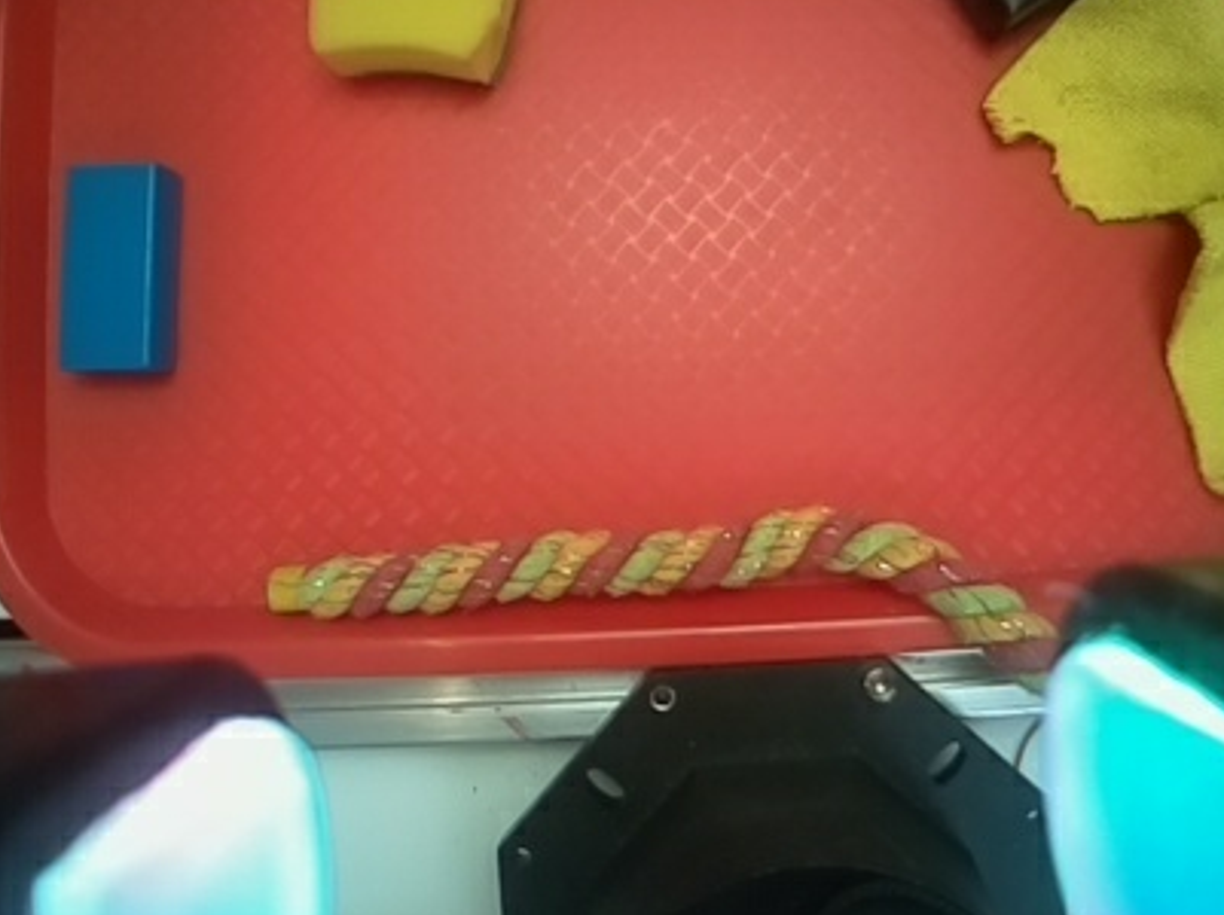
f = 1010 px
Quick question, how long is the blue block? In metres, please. My estimate is 0.064 m.
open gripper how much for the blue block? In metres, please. Probably around 0.035 m.
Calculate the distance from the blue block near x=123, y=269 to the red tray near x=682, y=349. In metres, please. That's roughly 0.167 m.
